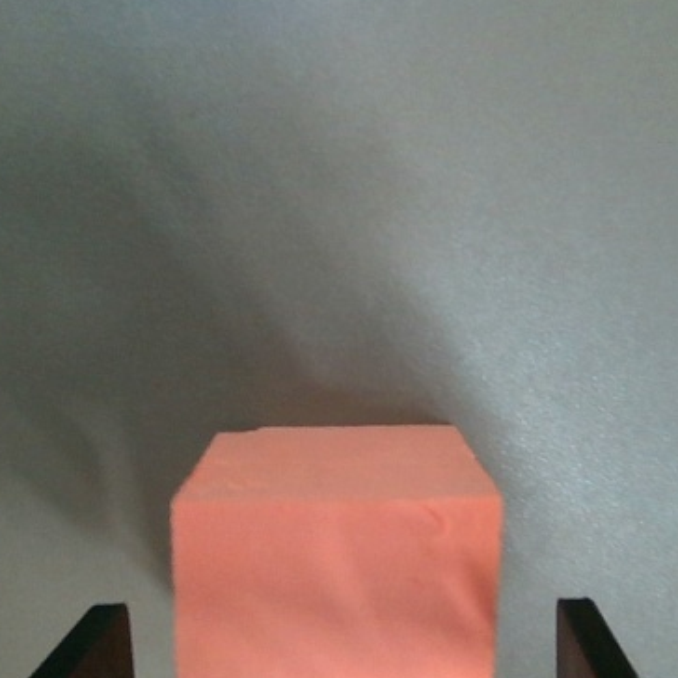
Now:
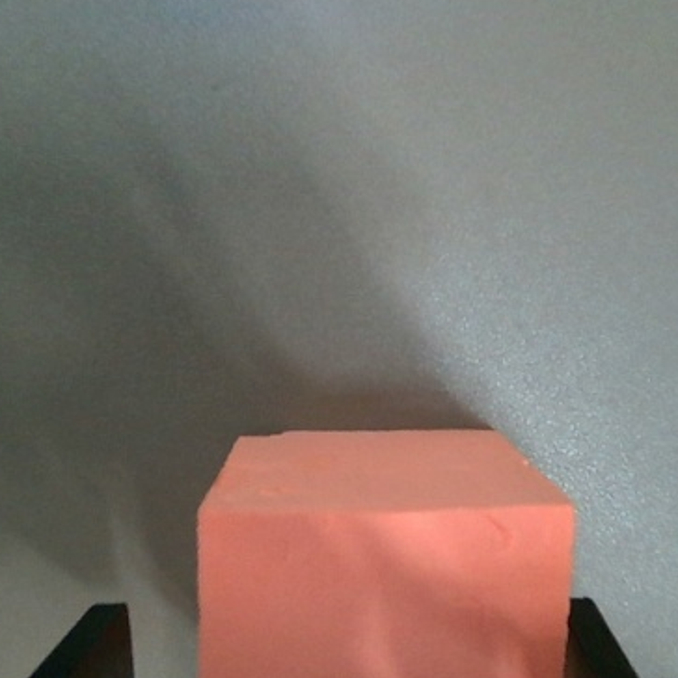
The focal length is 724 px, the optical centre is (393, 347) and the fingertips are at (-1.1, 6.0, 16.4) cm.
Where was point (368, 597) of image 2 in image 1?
[321, 577]
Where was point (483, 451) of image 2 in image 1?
[434, 446]
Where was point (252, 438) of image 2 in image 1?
[229, 434]
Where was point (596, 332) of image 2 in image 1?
[547, 333]
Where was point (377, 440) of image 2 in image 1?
[343, 435]
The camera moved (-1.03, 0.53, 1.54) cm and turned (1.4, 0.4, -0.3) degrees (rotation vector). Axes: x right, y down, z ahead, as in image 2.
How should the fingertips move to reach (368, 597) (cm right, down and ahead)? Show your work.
Match in image 1: (321, 577)
Lens distortion: small
Without the rotation = (321, 577) rotated by (-1.4, -0.4, 0.3) degrees = (314, 596)
Parallax in x = 314 − 368 = -54 px
Pixels from centre = 314 − 393 = -79 px
Depth = (focal length × move right − pixels from centre × move ahead) / parallax = (724 × (-1.03) − (-79) × 1.54) / (-54) = (-745.72 − (-121.66)) / (-54) = -624.06 / (-54) = 11.6 cm
Right of the camera = (x − centre x) × depth / focal length = (368 − 393) × 11.6 / 724 = -0.4 cm
Down from the camera = (y − centre y) × depth / focal length = (597 − 347) × 11.6 / 724 = 4.0 cm
From the fingertips = (right, down, depth) − fingertips = (-0.4, 4.0, 11.6) − (-1.1, 6.0, 16.4) = (0.7, -2.0, -4.8) cm
If I closed now, would that point be between the fingertips? no
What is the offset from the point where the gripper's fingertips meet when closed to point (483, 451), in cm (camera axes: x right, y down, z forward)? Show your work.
Match in image 1: (434, 446)
Lens distortion: small
Without the rotation = (434, 446) rotated by (-1.4, -0.4, 0.3) degrees = (429, 464)
Parallax in x = 429 − 483 = -54 px
Pixels from centre = 429 − 393 = 36 px
Depth = (focal length × move right − pixels from centre × move ahead) / parallax = (724 × (-1.03) − 36 × 1.54) / (-54) = (-745.72 − 55.44) / (-54) = -801.16 / (-54) = 14.8 cm
Right of the camera = (x − centre x) × depth / focal length = (483 − 393) × 14.8 / 724 = 1.8 cm
Down from the camera = (y − centre y) × depth / focal length = (451 − 347) × 14.8 / 724 = 2.1 cm
From the fingertips = (right, down, depth) − fingertips = (1.8, 2.1, 14.8) − (-1.1, 6.0, 16.4) = (2.9, -3.9, -1.6) cm
If I closed now, would that point be between the fingertips? no
